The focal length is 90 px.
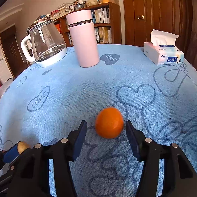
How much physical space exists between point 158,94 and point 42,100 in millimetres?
250

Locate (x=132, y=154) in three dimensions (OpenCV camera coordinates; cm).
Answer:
(4.3, 7.3, 9.8)

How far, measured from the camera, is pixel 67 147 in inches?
2.75

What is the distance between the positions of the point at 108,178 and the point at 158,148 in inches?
2.88

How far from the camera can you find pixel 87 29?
0.179 meters

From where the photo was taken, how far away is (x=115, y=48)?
0.322 meters

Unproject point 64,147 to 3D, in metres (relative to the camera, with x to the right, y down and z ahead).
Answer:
(-0.030, 0.041, 0.067)

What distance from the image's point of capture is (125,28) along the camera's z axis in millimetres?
873

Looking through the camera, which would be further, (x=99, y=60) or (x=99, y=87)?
(x=99, y=60)

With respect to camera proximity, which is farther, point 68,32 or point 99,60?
point 68,32

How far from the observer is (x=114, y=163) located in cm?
9.6

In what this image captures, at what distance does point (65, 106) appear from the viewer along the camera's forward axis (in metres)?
0.169

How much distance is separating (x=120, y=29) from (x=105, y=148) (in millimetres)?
1225

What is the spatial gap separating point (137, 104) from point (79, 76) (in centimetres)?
15.4

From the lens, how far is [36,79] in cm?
26.1

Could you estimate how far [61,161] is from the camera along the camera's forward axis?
0.052m

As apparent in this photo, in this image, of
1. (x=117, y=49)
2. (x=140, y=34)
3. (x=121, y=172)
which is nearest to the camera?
(x=121, y=172)
